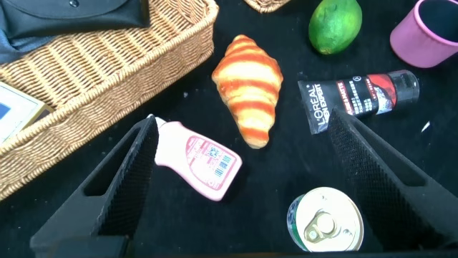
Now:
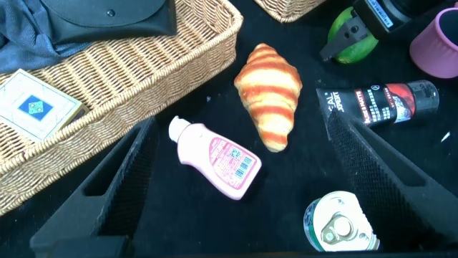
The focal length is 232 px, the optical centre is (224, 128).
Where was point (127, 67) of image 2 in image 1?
[96, 62]
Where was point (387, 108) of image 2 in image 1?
[369, 100]
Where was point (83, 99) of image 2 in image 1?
[47, 99]
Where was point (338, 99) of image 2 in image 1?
[320, 92]
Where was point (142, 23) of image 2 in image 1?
[111, 14]
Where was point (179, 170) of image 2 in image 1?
[156, 172]
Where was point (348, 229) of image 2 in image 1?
[332, 226]
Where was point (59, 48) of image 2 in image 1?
[17, 43]
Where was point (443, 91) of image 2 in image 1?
[423, 80]
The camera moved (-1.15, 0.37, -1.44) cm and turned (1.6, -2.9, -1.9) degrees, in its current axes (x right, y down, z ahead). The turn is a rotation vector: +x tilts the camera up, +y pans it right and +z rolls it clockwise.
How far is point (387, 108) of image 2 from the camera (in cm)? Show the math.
In image 1: (369, 100)
Lens distortion: small
With the camera's turn undone = (369, 100) rotated by (-1.6, 2.9, 1.9) degrees = (386, 111)
Shift in y = 111 - 108 = 3 px, too small to triangulate
Estimated depth ~ 28.1 cm
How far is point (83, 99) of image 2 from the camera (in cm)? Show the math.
In image 1: (47, 99)
Lens distortion: small
With the camera's turn undone = (47, 99) rotated by (-1.6, 2.9, 1.9) degrees = (66, 101)
Shift in x = 66 - 83 = -17 px
Pixels from centre = 66 - 224 = -158 px
Depth = (focal length * move right - pixels from centre * move ahead) / shift = (232 * (-1.15) - (-158) * (-1.44)) / (-17) = (-266.8 - 227.52) / (-17) = -494.32 / (-17) = 29.1 cm
